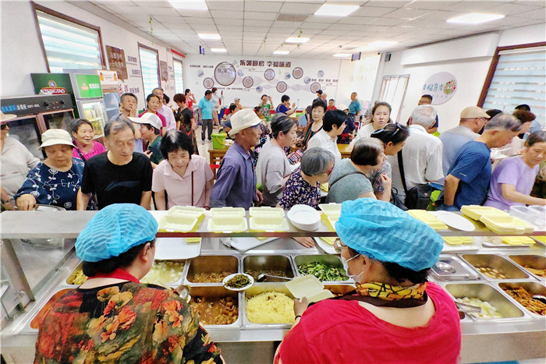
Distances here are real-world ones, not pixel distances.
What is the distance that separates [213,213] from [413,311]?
1.29m

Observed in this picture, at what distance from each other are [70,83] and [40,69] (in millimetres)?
566

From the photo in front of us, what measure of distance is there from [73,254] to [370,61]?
1513 centimetres

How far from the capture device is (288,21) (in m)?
6.20

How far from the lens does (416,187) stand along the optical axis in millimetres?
3111

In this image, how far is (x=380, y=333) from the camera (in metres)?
0.91

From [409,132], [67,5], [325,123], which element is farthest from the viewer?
[67,5]

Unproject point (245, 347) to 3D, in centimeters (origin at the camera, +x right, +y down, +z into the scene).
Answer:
(-16, 97, 142)

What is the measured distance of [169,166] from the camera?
2.49 metres

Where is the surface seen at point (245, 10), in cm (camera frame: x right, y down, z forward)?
(-62, -385, 545)

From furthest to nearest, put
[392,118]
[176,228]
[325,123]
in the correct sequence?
[392,118] → [325,123] → [176,228]

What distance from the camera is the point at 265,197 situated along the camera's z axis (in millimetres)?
3084

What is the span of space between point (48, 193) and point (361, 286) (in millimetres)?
2817

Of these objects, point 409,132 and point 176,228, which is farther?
point 409,132

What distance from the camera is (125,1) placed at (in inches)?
197

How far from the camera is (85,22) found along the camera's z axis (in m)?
5.08

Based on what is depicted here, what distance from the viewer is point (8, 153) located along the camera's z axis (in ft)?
8.66

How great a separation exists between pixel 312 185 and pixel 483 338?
1547mm

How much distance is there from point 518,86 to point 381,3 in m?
4.33

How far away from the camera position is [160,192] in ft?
8.52

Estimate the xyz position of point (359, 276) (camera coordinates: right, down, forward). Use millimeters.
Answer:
(403, 438, 1126)

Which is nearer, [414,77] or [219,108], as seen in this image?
[414,77]
